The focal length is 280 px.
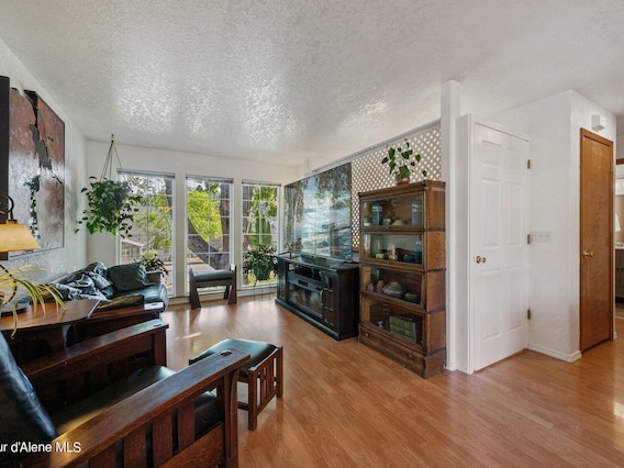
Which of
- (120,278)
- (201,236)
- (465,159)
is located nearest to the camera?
(465,159)

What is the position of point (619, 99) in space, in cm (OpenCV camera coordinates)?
(308, -135, 267)

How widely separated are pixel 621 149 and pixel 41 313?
6.42 m

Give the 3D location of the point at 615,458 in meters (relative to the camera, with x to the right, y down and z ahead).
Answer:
(1.65, 1.22, 1.45)

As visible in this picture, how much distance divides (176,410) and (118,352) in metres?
0.67

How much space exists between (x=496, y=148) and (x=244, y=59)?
7.61 feet

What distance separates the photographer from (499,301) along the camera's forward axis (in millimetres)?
2567

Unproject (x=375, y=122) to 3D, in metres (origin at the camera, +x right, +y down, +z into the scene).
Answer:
(0.79, -1.37, 3.41)

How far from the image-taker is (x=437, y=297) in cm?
243

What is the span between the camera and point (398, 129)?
3615mm

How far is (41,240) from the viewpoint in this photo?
2578 mm

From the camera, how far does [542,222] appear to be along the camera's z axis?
8.95 ft

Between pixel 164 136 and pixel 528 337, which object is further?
pixel 164 136

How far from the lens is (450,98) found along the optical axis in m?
2.39

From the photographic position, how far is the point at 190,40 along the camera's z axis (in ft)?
6.38

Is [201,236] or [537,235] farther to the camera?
[201,236]

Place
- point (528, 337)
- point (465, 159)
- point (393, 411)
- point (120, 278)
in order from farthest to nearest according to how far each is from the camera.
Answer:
point (120, 278) → point (528, 337) → point (465, 159) → point (393, 411)

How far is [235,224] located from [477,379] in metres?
4.41

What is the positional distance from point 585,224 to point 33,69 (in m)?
5.16

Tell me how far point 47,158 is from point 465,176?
3797 mm

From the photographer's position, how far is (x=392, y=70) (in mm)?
2259

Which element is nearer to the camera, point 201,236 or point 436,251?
point 436,251

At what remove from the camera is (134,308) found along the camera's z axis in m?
2.02
